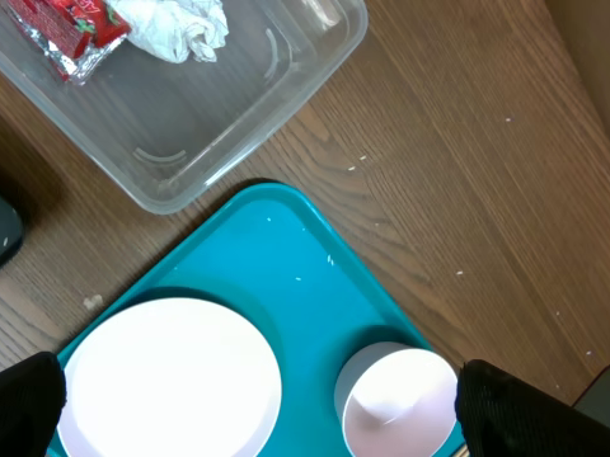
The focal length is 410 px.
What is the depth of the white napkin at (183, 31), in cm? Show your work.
True size: about 6.5 cm
Edges: (132, 31), (228, 31)
Size in pixels = 228 - 132 = 96 px
Depth = focal length * true size / size in pixels = 410 * 6.5 / 96 = 27.8 cm
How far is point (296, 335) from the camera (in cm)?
38.4
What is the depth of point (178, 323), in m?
0.348
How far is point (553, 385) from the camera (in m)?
0.477
